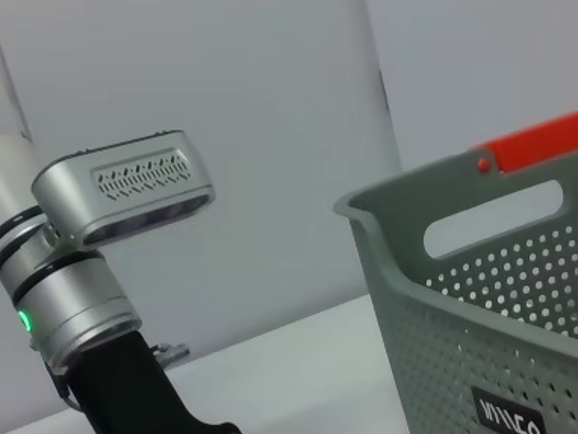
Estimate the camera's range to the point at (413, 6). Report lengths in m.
0.902 m
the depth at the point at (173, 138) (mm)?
527 mm
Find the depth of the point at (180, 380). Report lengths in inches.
35.3 in
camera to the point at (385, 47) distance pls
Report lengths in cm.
96.8 cm
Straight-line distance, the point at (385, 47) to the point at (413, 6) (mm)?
74 mm
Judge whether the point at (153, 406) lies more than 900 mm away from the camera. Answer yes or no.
no
